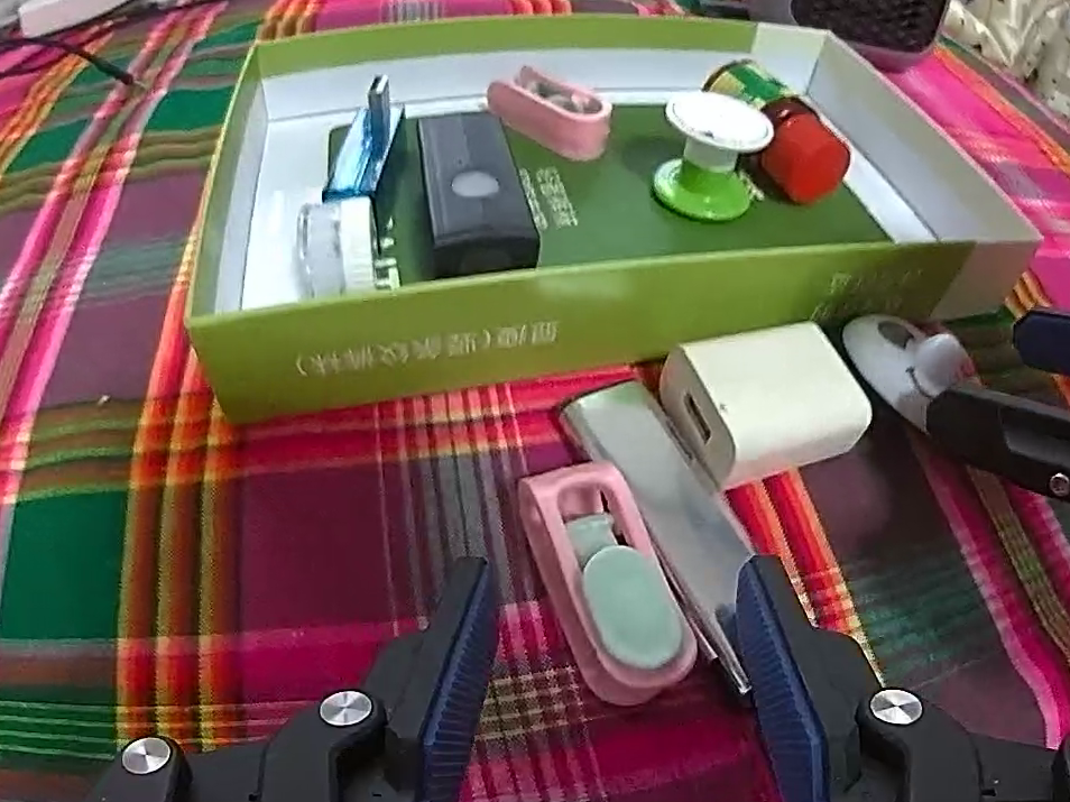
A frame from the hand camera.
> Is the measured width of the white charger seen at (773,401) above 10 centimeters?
No.
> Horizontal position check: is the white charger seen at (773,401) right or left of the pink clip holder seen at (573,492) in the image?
right
